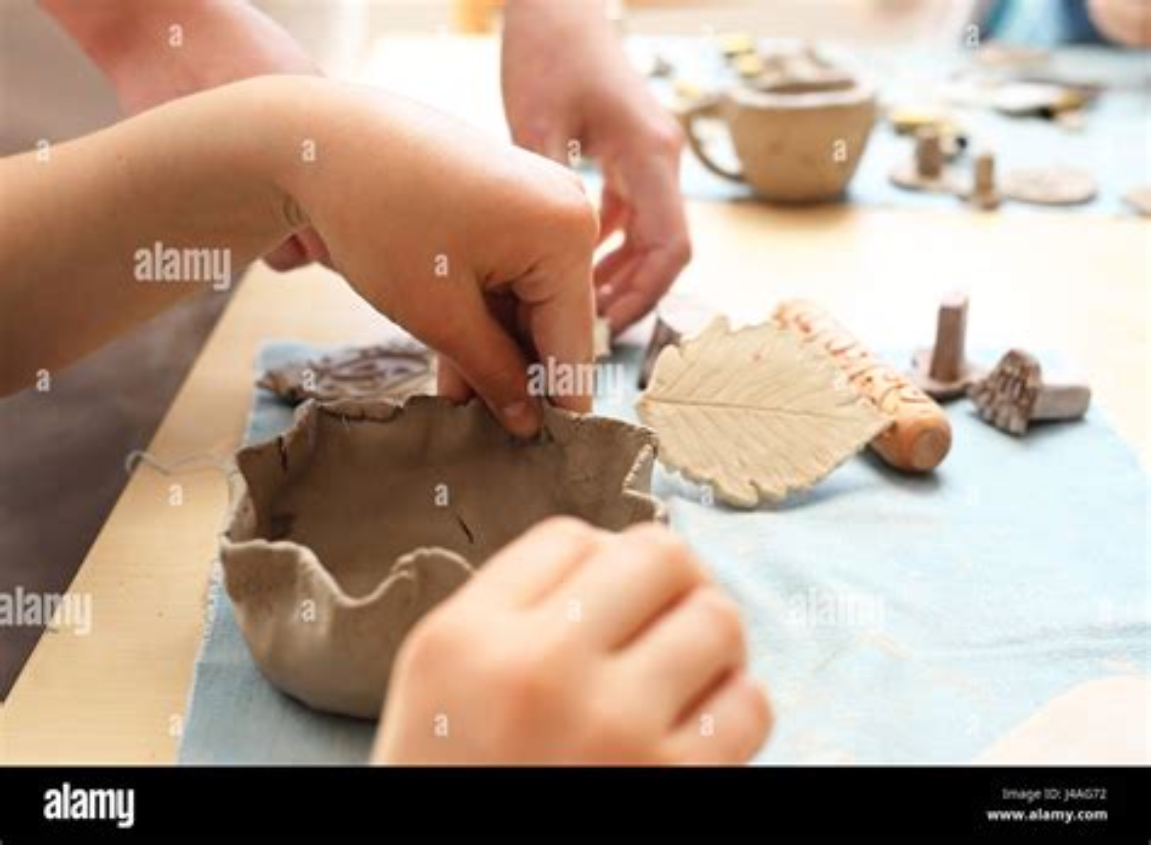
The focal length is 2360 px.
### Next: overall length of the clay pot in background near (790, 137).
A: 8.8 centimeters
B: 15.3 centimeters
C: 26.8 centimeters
A

